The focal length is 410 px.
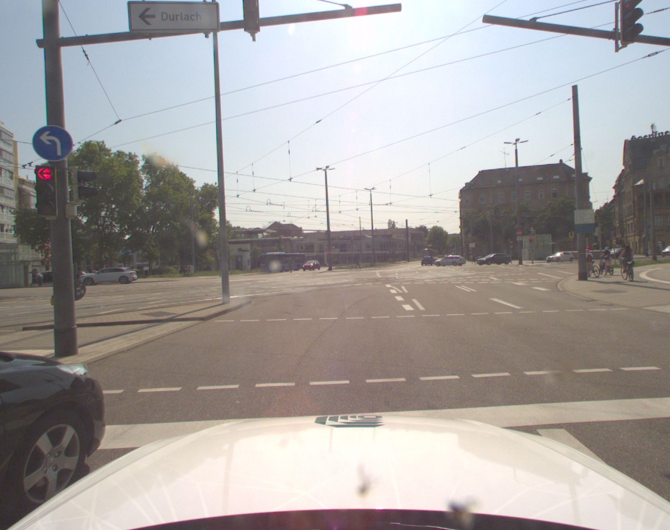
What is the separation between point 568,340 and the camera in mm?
7380

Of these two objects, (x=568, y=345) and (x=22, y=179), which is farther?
(x=22, y=179)

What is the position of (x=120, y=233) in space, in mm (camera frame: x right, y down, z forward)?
(-33271, -4895, 64535)

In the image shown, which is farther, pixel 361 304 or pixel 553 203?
pixel 553 203

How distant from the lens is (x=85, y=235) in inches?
2310

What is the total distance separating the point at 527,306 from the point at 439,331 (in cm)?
547

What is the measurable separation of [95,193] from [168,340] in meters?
3.05

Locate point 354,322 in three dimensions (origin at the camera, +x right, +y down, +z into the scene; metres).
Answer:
(0.49, 1.41, 10.28)

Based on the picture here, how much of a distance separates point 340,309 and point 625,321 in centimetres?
746

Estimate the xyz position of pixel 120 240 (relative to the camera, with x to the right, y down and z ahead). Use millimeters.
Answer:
(-33276, -3771, 64613)

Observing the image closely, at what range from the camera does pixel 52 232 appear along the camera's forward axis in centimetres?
5462

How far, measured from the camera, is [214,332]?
30.4 ft

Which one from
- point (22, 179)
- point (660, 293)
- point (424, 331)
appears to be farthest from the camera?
point (22, 179)

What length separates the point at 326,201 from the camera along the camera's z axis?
2186 inches

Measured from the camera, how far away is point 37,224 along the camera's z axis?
2252 inches

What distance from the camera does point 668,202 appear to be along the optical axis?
75529mm

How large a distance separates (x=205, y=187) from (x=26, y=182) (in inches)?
1150

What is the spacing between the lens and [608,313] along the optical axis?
425 inches

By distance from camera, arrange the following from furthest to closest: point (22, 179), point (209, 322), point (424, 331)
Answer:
point (22, 179) > point (209, 322) > point (424, 331)

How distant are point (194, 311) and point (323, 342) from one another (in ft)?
19.1

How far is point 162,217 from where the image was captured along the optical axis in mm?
62630

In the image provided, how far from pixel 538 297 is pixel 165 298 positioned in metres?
16.4
